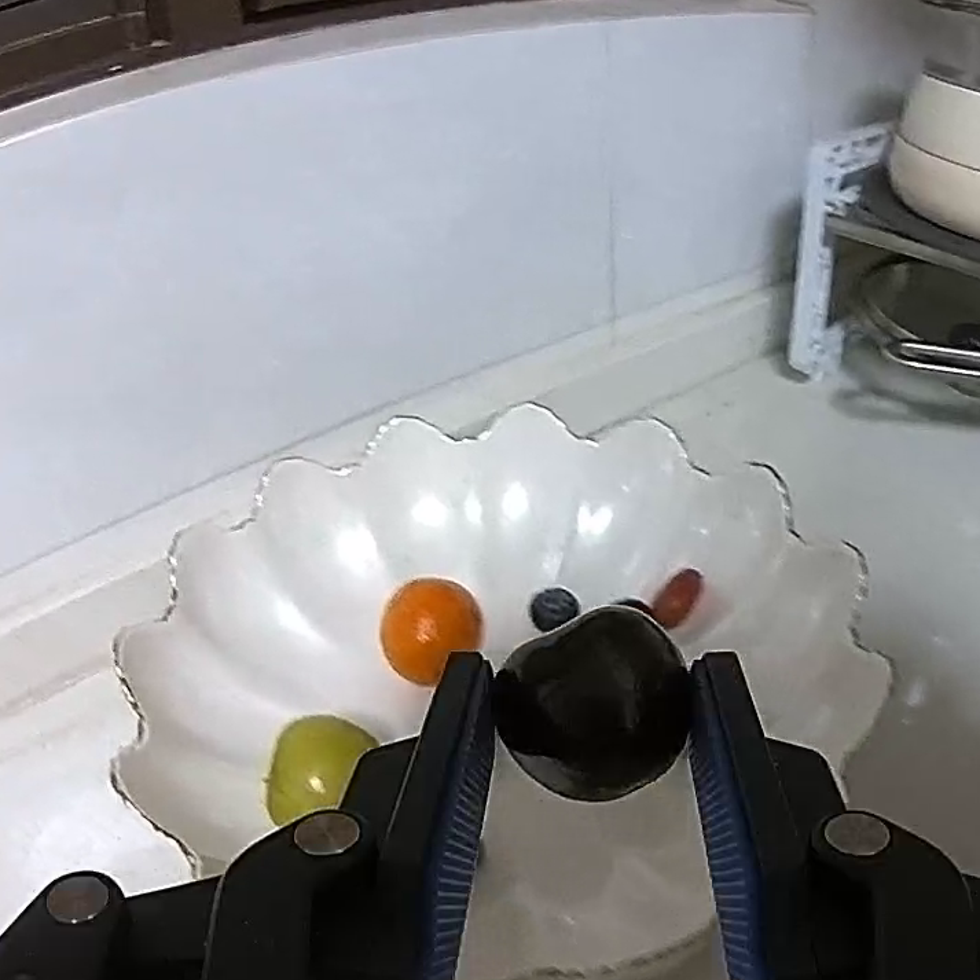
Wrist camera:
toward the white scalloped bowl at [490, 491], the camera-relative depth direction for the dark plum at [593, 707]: farther
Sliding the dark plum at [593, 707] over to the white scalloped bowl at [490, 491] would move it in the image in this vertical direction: up.
